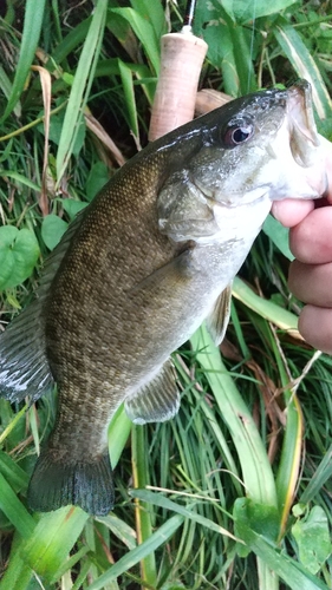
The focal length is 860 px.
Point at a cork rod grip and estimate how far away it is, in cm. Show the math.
Location: (176, 82)
Endpoints: (162, 135), (189, 33)
Apparent size = √((189 − 162)² + (135 − 33)²) = 106 px
True size ≈ 7.0 cm
Distance from the camera = focal length × true size ÷ apparent size = 860 × 7.0 ÷ 106 = 56.8 cm
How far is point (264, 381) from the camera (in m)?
0.736
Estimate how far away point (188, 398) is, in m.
0.710
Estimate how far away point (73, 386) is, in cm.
54.6
